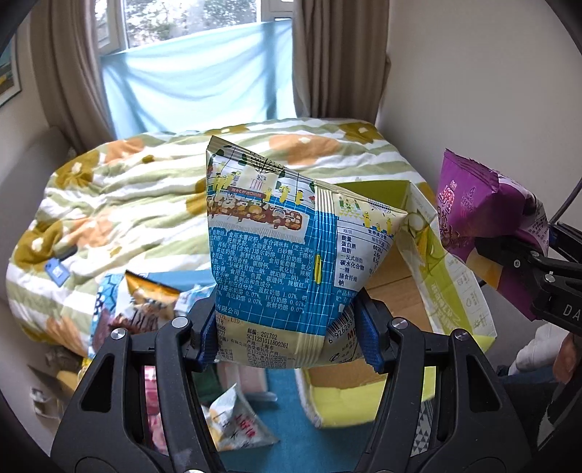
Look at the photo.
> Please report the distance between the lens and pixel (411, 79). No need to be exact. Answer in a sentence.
The z-distance from the camera to pixel (411, 79) is 0.82 m.
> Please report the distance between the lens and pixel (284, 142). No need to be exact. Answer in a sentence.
The z-distance from the camera to pixel (284, 142) is 0.87 m.
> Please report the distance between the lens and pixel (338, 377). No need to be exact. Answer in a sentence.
The z-distance from the camera to pixel (338, 377) is 0.24 m.
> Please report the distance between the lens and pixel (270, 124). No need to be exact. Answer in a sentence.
The z-distance from the camera to pixel (270, 124) is 1.08 m.
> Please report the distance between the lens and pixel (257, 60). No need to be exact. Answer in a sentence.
The z-distance from the camera to pixel (257, 60) is 1.03 m.
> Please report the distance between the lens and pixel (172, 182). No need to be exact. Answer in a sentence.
The z-distance from the camera to pixel (172, 182) is 0.76 m.
